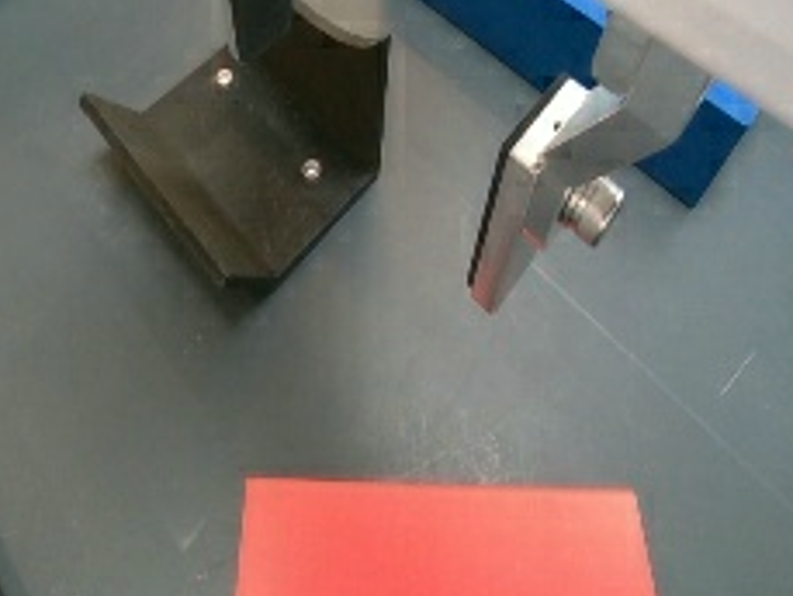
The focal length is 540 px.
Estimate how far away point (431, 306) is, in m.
0.269
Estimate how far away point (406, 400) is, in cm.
24.8
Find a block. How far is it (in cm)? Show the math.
Pixel: (514, 566)
Opposite edges: (241, 556), (650, 572)
Size in the image = √((650 − 241)² + (572 − 556)²) = 409 px
Physical size ≈ 14.8 cm
Distance from the camera = focal length × physical size ÷ size in the image = 540 × 14.8 ÷ 409 = 19.5 cm
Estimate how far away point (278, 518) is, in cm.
20.1
